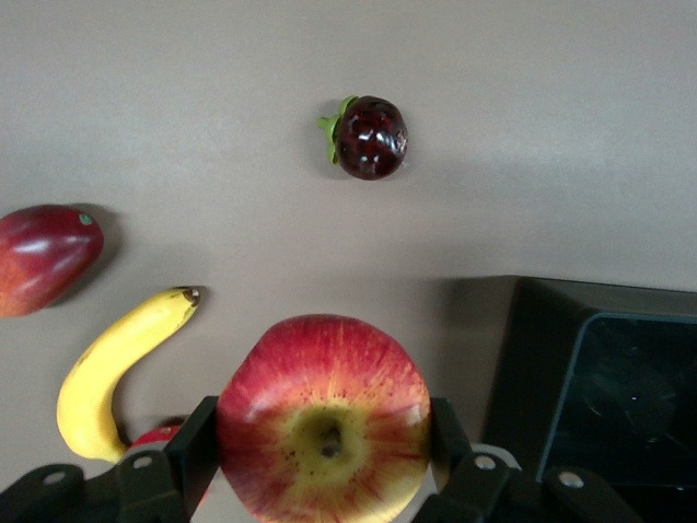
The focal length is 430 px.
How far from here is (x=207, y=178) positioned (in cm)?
35.4

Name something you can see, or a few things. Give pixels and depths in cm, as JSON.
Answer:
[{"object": "banana", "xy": [114, 365], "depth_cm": 34.9}]

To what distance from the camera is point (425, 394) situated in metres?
0.14

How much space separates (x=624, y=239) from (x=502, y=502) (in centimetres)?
37.8

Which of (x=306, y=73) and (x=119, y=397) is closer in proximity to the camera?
(x=306, y=73)

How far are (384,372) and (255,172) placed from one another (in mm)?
267

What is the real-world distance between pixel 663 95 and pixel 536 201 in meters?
0.14

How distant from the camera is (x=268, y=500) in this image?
12.4cm

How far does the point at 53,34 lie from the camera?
322mm

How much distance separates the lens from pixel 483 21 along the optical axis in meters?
0.34

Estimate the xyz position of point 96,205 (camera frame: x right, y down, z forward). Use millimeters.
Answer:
(-209, -47, 353)

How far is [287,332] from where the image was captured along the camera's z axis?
13.9 centimetres

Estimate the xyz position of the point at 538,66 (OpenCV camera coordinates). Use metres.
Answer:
(0.159, -0.164, 0.352)

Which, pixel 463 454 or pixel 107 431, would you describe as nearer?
pixel 463 454

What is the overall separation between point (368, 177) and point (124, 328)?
0.761 feet

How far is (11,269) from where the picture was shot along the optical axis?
306 millimetres

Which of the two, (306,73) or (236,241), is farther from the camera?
(236,241)

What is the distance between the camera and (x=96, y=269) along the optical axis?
0.36m
